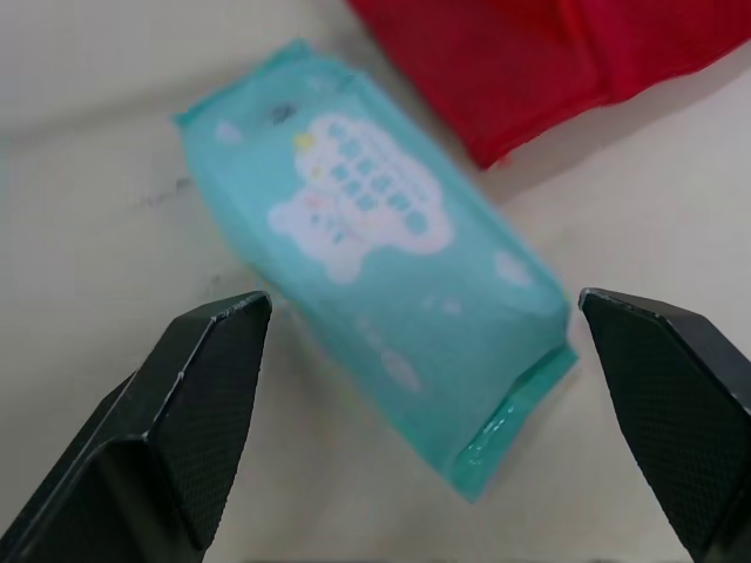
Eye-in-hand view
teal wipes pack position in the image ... (x=376, y=235)
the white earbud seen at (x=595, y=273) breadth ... White earbud not found.
